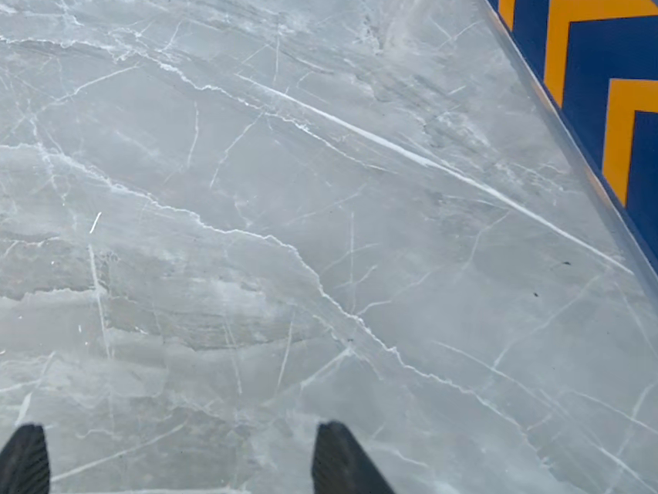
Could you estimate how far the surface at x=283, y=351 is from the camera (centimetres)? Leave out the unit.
24.5

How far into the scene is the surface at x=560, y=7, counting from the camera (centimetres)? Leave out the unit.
43.4

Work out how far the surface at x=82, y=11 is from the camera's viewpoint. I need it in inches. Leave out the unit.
11.7

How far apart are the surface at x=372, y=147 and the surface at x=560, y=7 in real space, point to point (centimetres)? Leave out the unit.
22.7

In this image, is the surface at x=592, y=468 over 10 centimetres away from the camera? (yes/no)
Yes.

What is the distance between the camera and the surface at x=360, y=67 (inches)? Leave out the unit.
13.4

